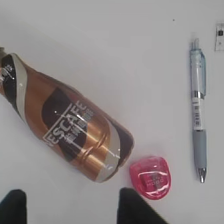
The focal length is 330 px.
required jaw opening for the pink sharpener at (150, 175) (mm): 39
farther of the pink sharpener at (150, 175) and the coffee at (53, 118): pink sharpener
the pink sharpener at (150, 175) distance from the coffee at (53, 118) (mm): 121
